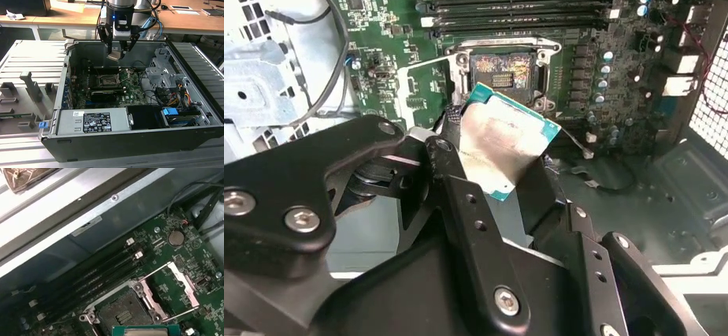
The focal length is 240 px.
The cpu cover seen at <186, 288> appears at a camera distance of 30.2 cm.
The spot at <0, 263> appears at a camera distance of 17.9 cm.
In this image, the depth of the spot at <144, 303> is roughly 30.1 cm.
The spot at <90, 208> lies at roughly 17.7 cm from the camera.
